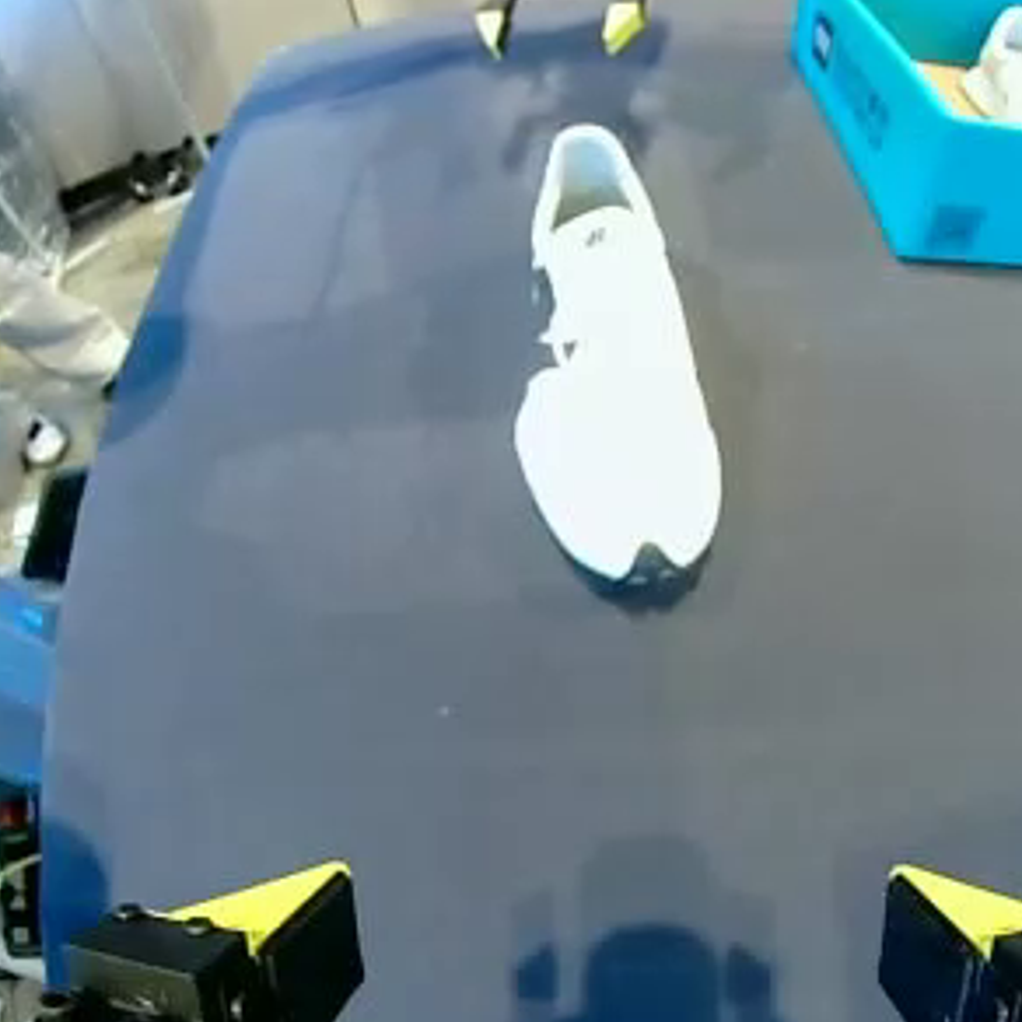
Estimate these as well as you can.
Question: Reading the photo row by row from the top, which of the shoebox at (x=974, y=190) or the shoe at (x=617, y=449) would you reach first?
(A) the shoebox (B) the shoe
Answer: (A) the shoebox

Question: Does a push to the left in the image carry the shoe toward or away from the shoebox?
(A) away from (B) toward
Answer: (A) away from

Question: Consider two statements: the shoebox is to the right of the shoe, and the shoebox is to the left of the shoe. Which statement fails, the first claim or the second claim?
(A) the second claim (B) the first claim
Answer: (A) the second claim

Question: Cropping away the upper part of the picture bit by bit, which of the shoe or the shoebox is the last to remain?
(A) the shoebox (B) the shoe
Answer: (B) the shoe

